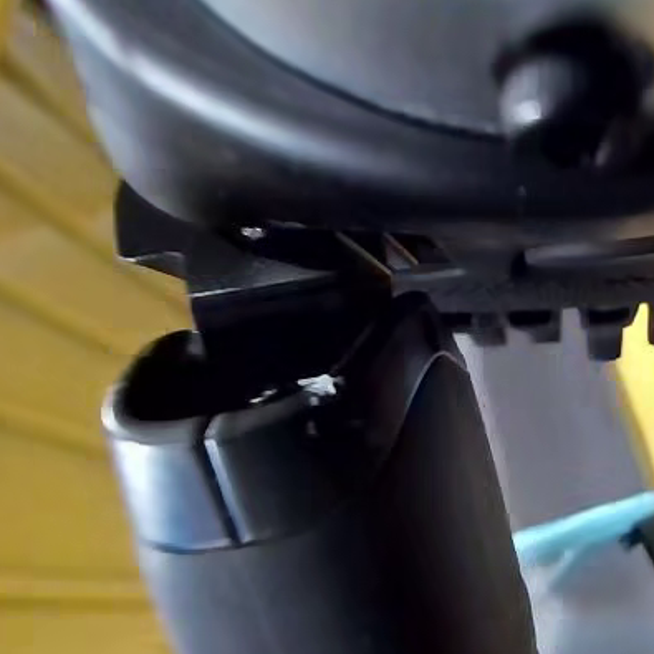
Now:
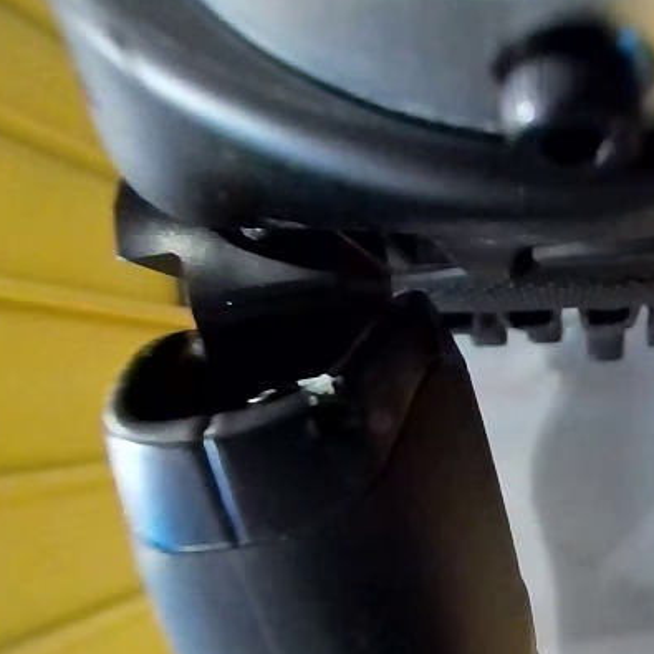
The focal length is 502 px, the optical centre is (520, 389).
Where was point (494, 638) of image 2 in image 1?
on the gripper
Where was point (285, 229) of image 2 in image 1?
on the gripper
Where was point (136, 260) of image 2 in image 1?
on the gripper
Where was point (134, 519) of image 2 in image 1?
on the gripper
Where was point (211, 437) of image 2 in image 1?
on the gripper
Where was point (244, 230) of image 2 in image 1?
on the gripper
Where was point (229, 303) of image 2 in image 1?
on the gripper
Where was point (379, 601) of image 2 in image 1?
on the gripper
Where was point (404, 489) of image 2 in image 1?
on the gripper
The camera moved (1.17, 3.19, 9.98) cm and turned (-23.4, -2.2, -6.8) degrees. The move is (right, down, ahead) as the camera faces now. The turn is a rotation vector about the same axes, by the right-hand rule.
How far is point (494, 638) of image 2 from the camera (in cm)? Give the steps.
In image 1: it moves with the camera, so can't triangulate
Estimated depth ≈ 7.8 cm
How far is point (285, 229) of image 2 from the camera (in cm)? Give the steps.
In image 1: it moves with the camera, so can't triangulate
Estimated depth ≈ 6.7 cm
